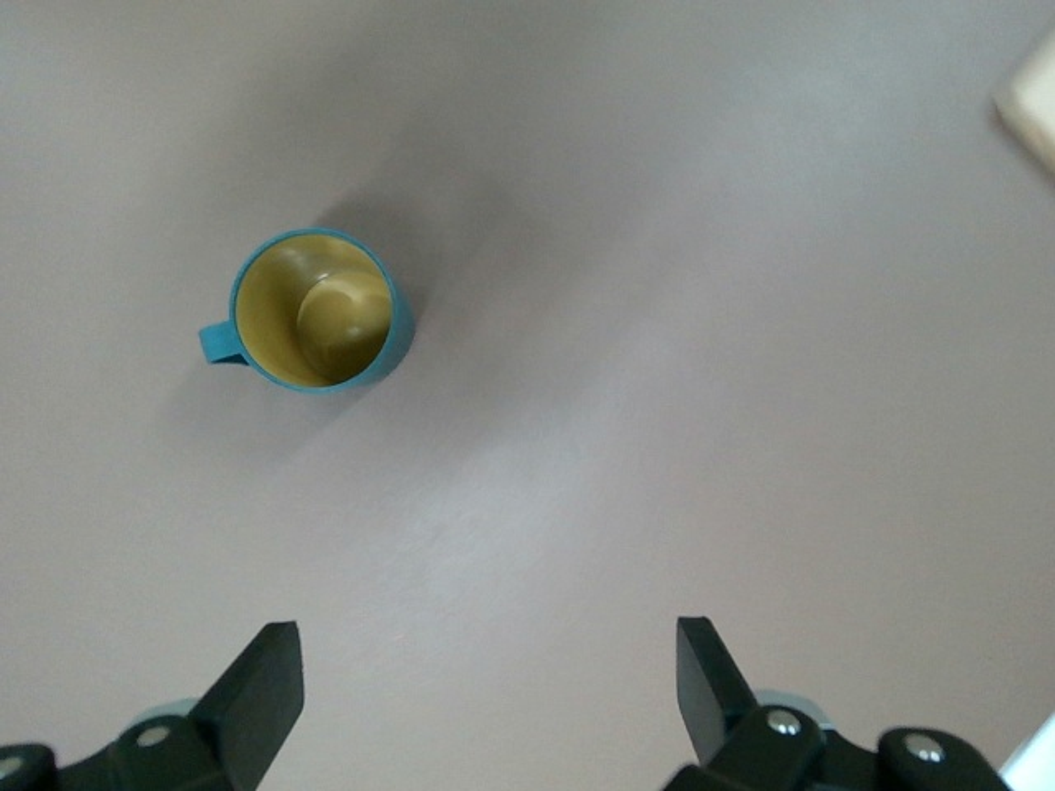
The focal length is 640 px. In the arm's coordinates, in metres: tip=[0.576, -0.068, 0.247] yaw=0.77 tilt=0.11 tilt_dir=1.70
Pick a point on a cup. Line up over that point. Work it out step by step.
Cup: at (318, 308)
Going straight down, the gripper lands at: (485, 483)
Gap right in the image ≈ -0.100 m
Gap up in the image ≈ 0.111 m
Image right, in the arm's axes = (cos(yaw), sin(yaw)) = (cos(0.77), sin(0.77)) = (0.718, 0.696)
Image up, in the arm's axes = (-sin(yaw), cos(yaw)) = (-0.696, 0.718)
Move = gap right × image right + gap up × image up = -0.100 × (0.718, 0.696) + 0.111 × (-0.696, 0.718) = (-0.149, 0.010) m
Goal = tip + move = (0.576, -0.068) + (-0.149, 0.010) = (0.427, -0.058) m
Distance to move = √((-0.149)² + 0.010²) = 0.149 m
Already lined up (within 0.02 m)? 0.149 ≥ 0.02, so no
